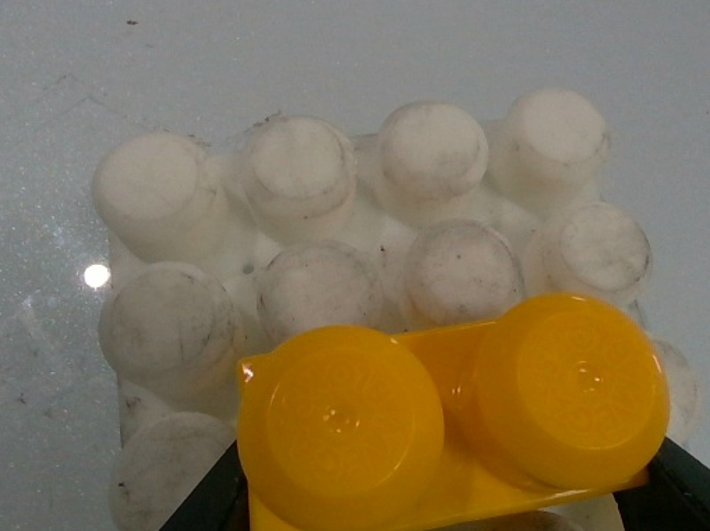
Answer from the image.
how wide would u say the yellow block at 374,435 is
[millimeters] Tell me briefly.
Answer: The yellow block at 374,435 is roughly 28 mm across.
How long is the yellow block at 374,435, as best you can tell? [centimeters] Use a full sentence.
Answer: In the real world, the longest dimension of the yellow block at 374,435 is about 5.7 cm.
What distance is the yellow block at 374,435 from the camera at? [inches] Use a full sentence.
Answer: From the viewpoint of this photo, the yellow block at 374,435 is 2.7 in away.
